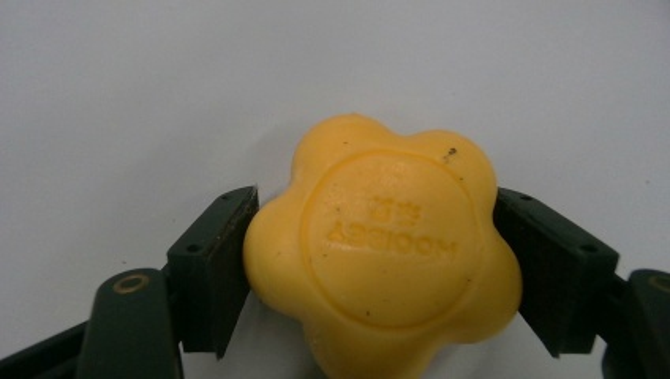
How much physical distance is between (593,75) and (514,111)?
36mm

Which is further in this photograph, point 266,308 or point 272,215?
point 266,308

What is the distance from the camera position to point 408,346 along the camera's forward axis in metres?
0.063

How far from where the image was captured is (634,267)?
110mm

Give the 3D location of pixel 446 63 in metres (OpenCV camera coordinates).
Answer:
(0.041, -0.046, 0.125)

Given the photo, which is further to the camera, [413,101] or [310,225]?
[413,101]

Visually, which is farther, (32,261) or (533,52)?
(533,52)

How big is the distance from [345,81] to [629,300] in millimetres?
98

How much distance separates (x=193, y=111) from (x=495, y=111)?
10.5 cm

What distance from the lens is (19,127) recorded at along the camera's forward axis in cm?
11.3

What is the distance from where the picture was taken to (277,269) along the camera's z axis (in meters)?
0.065

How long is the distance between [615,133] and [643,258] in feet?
0.143

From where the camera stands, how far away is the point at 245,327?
100 mm

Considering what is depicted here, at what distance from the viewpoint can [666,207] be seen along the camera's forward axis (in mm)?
115

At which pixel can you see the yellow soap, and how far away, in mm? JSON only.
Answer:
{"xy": [383, 255], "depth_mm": 64}

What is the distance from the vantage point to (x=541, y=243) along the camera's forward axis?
0.236ft

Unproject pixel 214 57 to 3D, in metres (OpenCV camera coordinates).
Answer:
(-0.043, -0.047, 0.122)

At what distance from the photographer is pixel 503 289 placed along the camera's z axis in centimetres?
6.8
